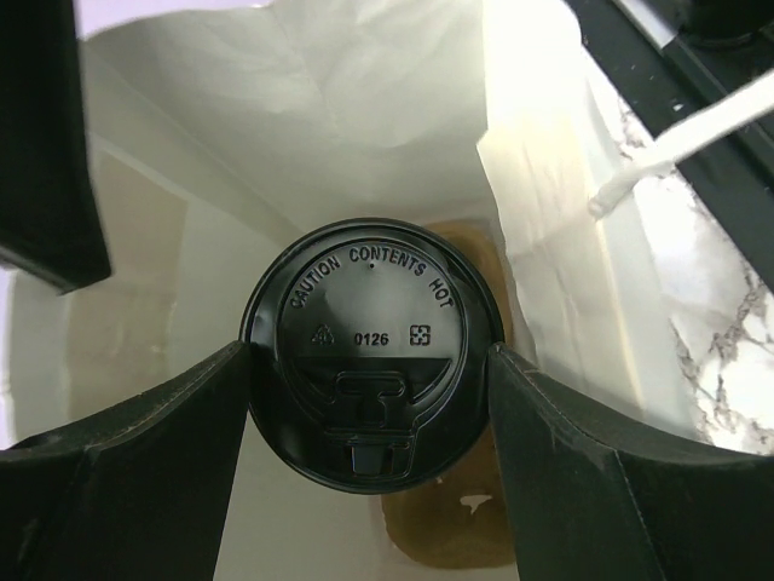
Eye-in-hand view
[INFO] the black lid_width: 7.6 centimetres
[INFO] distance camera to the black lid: 14.7 centimetres
